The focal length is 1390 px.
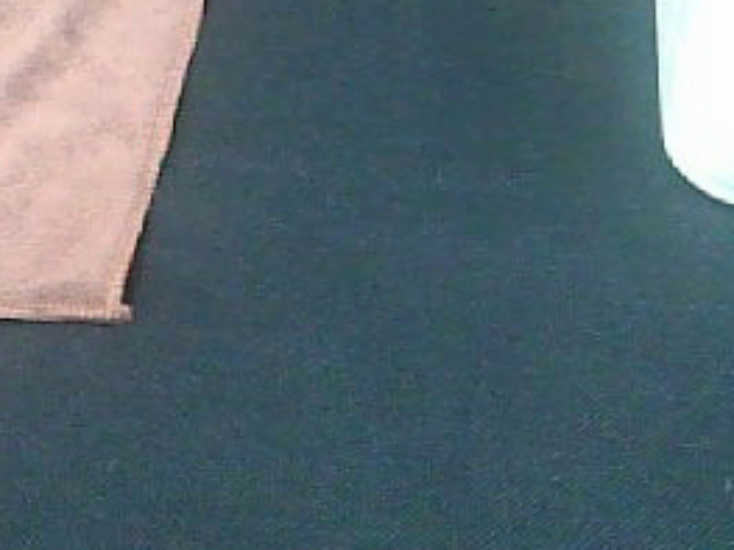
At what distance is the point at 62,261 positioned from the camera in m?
0.47

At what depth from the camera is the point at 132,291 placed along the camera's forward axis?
0.46 meters

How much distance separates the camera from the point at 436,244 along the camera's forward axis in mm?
485

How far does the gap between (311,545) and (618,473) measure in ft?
0.32

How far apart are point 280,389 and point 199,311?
4.1cm

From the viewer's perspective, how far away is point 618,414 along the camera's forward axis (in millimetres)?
443

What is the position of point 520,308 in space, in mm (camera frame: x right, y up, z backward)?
(51, -11, -468)

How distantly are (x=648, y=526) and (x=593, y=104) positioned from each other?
0.590 ft

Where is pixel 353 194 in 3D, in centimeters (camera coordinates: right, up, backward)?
(-0.5, 2.9, -49.8)

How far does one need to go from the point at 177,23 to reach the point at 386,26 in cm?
8.2

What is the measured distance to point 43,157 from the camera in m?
0.50

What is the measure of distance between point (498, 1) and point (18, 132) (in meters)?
0.20

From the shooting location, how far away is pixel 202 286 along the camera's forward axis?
467 millimetres

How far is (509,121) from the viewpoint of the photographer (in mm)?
525

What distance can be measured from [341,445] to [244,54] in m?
0.18

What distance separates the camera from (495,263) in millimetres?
480

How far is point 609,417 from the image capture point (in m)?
0.44

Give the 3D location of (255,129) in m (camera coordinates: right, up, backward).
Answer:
(-0.041, 0.054, -0.516)
